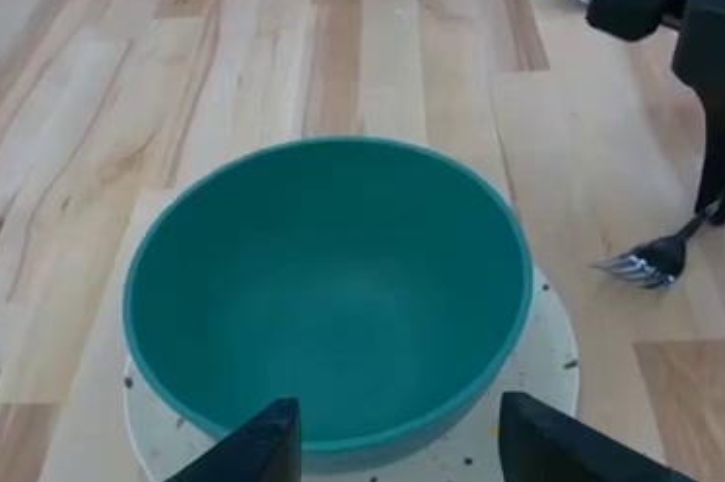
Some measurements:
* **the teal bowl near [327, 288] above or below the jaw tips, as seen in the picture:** above
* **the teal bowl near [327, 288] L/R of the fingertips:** left
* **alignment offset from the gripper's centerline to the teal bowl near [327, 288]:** left: 2 centimetres; down: 4 centimetres
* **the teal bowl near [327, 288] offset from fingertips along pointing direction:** 19 centimetres
